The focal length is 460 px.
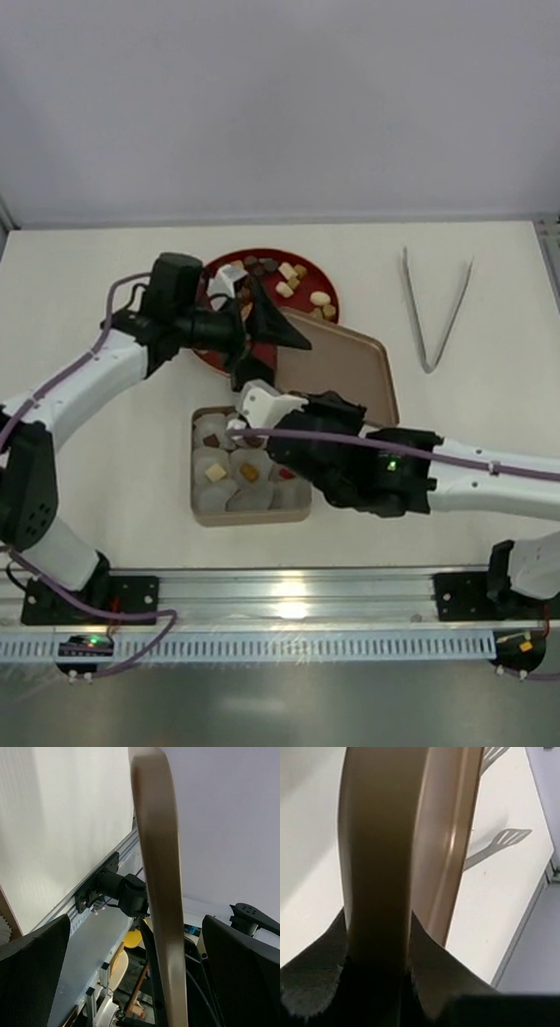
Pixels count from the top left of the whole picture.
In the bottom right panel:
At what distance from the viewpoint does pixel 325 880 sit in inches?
15.56

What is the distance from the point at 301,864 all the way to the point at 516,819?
15.80 inches

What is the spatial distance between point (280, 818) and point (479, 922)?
1.143 ft

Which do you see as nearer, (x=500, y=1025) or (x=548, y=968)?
(x=500, y=1025)

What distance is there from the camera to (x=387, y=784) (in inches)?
2.77

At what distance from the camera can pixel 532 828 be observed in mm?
729

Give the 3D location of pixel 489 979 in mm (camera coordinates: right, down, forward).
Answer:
(96, 127, 668)

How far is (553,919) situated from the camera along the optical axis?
0.831 metres

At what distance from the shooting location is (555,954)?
78.2 centimetres

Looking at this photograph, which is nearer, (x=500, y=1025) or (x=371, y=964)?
(x=500, y=1025)

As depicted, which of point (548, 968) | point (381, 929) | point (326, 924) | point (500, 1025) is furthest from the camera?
point (548, 968)

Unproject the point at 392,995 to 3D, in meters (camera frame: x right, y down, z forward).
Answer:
(-0.006, 0.022, 0.095)

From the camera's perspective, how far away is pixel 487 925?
2.124ft

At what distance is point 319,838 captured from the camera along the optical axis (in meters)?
0.384

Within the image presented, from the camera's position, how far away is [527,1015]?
35 mm

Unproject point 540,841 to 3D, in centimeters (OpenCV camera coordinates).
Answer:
(19.5, -7.4, 76.7)

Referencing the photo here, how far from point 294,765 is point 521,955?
0.564m

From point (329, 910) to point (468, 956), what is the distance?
0.264 meters

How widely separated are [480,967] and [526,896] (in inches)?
6.31

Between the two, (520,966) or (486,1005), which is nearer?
(486,1005)

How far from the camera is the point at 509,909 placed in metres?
0.698

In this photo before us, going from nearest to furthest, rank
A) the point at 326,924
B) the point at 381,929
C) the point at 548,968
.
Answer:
the point at 381,929, the point at 326,924, the point at 548,968
